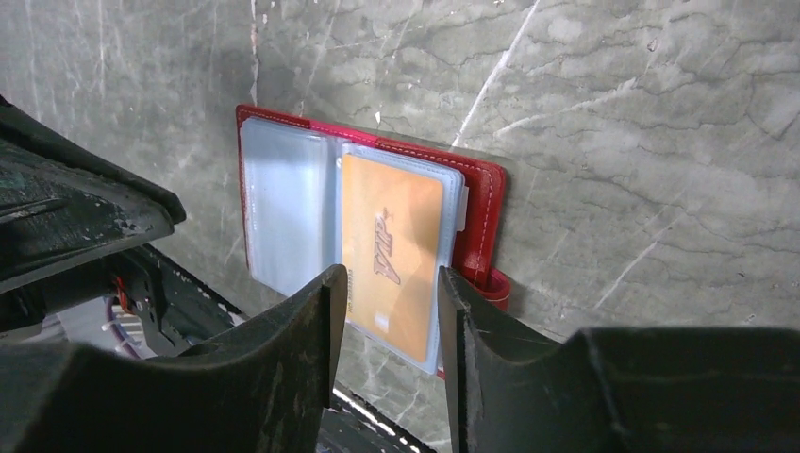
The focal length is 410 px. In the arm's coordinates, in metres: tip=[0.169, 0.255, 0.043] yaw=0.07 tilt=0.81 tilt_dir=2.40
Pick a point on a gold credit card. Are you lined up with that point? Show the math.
Gold credit card: at (390, 197)
Spot straight below the gripper: (425, 256)
Error right in the picture ≈ -0.017 m
Error up in the picture ≈ 0.022 m
Picture right, in the arm's axes = (cos(yaw), sin(yaw)) = (cos(0.07), sin(0.07)) = (0.998, 0.070)
Picture up, in the arm's axes = (-sin(yaw), cos(yaw)) = (-0.070, 0.998)
Move = error right × picture right + error up × picture up = -0.017 × (0.998, 0.070) + 0.022 × (-0.070, 0.998) = (-0.019, 0.021) m
Goal = tip + move = (0.169, 0.255) + (-0.019, 0.021) = (0.150, 0.276) m
Length of the move = √((-0.019)² + 0.021²) = 0.028 m
Lined up (within 0.02 m)? 0.028 ≥ 0.02, so no
